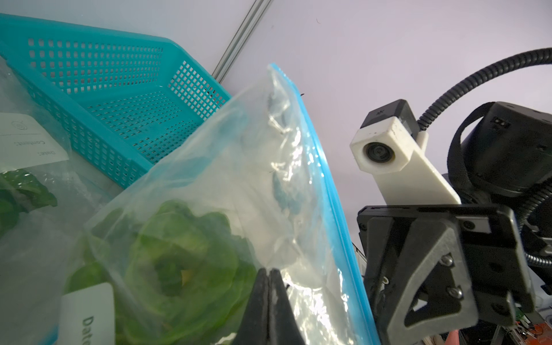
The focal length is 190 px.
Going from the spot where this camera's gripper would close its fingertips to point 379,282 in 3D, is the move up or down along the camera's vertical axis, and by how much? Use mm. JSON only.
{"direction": "down", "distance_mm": 24}

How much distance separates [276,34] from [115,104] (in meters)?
0.485

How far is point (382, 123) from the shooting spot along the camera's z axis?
139 millimetres

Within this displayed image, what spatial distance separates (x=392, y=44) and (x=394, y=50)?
0.017 m

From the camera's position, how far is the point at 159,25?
16.50 inches

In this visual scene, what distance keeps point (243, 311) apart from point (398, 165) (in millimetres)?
133

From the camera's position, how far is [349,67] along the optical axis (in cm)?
58.0

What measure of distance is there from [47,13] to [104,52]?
0.223ft

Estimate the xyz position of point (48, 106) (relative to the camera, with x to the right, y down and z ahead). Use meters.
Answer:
(-0.250, -0.067, 0.215)

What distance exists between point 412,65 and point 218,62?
0.594 m

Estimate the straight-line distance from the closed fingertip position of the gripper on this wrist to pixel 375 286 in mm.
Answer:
87

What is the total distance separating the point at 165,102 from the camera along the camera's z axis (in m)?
0.485

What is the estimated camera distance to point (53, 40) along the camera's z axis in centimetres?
26.1

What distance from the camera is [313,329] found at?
0.097 m

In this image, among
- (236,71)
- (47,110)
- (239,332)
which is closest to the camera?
(239,332)

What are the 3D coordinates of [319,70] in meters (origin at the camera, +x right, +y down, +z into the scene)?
(0.147, -0.294, 0.605)

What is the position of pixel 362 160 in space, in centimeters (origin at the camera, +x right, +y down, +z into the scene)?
(7.0, -0.7, 15.1)

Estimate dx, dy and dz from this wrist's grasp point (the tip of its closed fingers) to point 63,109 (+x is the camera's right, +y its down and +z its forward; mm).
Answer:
(-224, -112, 111)

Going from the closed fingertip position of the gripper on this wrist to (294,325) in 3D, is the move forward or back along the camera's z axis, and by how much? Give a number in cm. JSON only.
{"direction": "back", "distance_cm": 3.4}

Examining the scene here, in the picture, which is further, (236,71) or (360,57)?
(236,71)

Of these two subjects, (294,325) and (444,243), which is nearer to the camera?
(294,325)

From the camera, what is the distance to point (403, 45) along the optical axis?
1.717 feet

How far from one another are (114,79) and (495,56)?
0.869 m

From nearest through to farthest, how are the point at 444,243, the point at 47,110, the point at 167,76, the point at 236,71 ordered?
the point at 444,243 < the point at 47,110 < the point at 167,76 < the point at 236,71

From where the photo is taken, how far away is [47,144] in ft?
0.574

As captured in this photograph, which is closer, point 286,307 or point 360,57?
point 286,307

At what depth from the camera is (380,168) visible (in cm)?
14.4
